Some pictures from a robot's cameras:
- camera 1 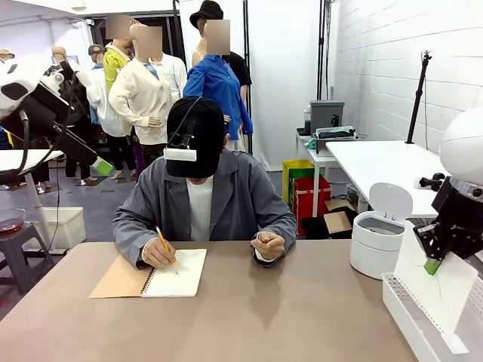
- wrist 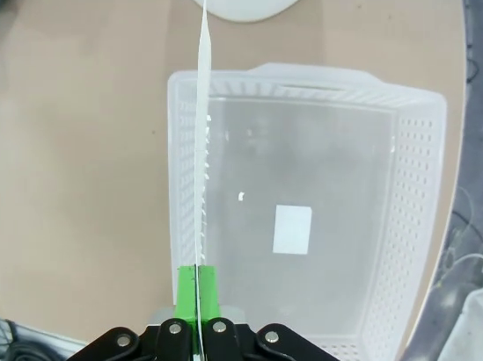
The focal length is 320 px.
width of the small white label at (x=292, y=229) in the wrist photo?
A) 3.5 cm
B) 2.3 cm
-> A)
